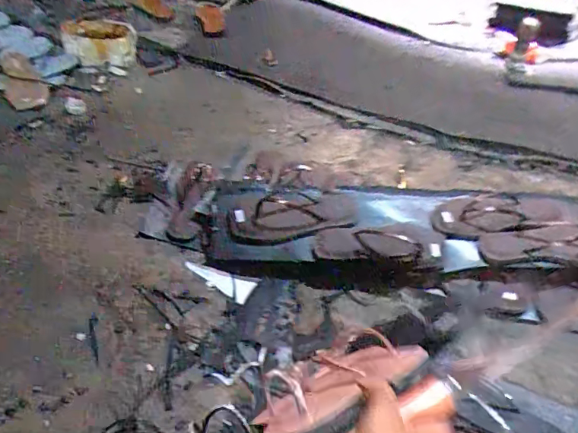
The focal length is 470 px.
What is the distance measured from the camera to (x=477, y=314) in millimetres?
777

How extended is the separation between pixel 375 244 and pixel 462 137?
0.50 metres

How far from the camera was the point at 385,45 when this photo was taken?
1.57 metres

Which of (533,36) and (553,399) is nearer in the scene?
(553,399)

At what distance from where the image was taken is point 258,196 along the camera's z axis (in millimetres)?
908

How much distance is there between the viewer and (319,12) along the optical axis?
1430mm

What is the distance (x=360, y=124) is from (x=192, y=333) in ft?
2.33

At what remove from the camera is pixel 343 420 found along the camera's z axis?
392mm

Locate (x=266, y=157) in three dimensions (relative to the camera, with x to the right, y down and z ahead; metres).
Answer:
(-0.054, -0.142, 1.144)

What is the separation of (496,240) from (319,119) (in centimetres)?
57.7

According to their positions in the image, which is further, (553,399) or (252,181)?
(252,181)

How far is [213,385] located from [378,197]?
1.464ft

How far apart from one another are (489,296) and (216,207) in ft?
1.66

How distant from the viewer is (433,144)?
3.899ft

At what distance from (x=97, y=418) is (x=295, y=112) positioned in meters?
0.83

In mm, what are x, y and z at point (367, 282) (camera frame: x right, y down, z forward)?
(141, 118, 849)

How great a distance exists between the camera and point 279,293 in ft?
2.77

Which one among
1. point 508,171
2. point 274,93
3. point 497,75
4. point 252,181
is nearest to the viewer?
point 252,181

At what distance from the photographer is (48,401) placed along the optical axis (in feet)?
2.09

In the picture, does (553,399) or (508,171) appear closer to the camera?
(553,399)

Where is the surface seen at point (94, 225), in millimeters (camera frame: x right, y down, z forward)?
(-372, 18, 907)

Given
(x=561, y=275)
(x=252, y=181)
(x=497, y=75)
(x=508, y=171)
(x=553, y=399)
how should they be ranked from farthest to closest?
(x=497, y=75) → (x=508, y=171) → (x=252, y=181) → (x=561, y=275) → (x=553, y=399)

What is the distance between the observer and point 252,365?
28.66 inches
